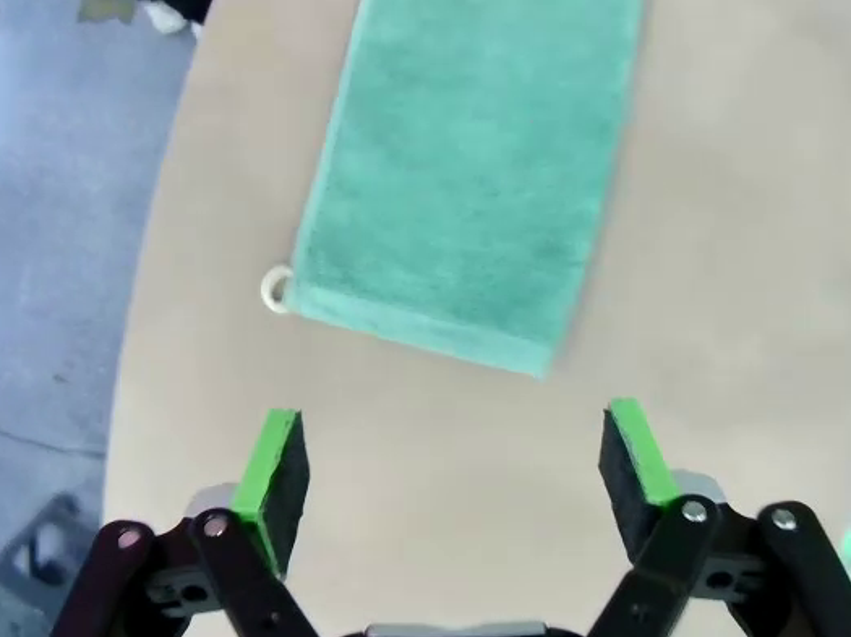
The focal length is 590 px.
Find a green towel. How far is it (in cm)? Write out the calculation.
Position in the image: (449, 227)
Opposite edges: (346, 62), (618, 135)
Size in the image = sqrt((618 - 346)^2 + (135 - 62)^2) = 282 px
Physical size ≈ 18.2 cm
Distance from the camera = focal length * physical size / size in the image = 590 * 18.2 / 282 = 38.1 cm
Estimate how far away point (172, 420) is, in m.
0.380
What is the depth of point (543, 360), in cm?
37.3
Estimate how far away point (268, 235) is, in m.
0.371
